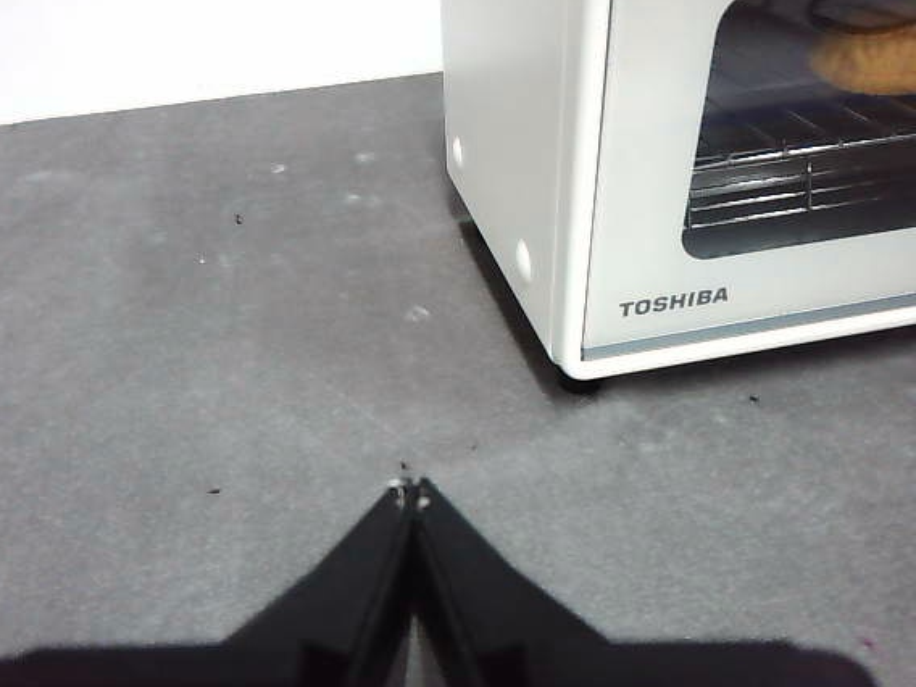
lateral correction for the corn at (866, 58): right
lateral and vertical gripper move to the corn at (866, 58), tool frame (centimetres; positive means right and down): [15.3, -7.8]
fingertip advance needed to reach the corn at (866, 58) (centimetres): 16.3
